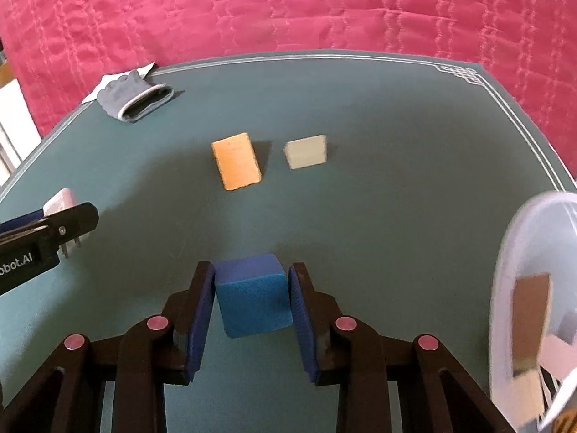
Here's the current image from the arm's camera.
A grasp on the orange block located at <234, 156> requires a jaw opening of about 0.030 metres.
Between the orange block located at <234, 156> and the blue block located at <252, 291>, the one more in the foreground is the blue block.
